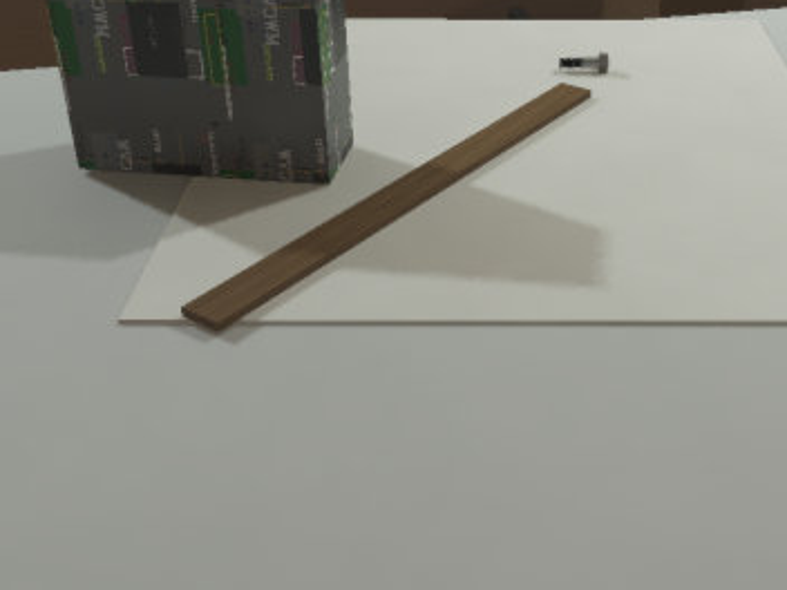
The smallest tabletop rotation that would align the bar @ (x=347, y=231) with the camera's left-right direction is 52 deg.
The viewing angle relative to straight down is 58 deg.
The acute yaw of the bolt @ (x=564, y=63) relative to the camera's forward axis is 86 deg.
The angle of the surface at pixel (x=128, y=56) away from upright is 0 deg.
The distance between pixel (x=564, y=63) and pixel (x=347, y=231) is 0.195 metres.
